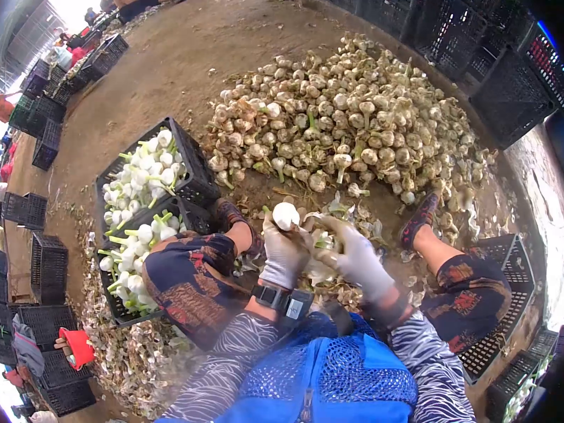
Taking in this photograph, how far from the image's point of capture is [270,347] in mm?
314

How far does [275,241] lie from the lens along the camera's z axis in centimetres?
37.5

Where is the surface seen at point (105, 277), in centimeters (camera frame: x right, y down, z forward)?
(-63.9, 24.3, 56.8)

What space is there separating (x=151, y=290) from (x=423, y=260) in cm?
79.9

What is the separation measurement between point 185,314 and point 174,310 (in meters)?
0.020

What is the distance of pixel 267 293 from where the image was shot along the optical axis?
333mm

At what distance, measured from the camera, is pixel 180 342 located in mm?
571

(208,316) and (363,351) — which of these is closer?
(363,351)

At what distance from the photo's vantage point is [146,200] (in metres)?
0.638

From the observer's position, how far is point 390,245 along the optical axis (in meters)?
0.669

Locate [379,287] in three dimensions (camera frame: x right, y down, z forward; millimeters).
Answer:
(155, 119, 302)

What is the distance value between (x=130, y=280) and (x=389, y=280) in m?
0.640

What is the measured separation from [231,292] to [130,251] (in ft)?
1.320

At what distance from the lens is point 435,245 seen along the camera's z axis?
0.486 meters

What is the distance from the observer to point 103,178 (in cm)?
66.2

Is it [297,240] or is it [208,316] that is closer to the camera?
[208,316]

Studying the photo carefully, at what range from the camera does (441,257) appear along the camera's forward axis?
44.5 centimetres

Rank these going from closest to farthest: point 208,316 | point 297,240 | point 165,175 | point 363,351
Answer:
point 363,351 < point 208,316 < point 297,240 < point 165,175

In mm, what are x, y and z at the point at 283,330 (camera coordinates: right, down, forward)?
(6, 201, 327)

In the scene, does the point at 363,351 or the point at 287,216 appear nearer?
the point at 363,351

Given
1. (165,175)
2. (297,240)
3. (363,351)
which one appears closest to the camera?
(363,351)

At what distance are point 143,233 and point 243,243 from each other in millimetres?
311

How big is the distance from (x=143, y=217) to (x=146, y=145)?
0.802 feet
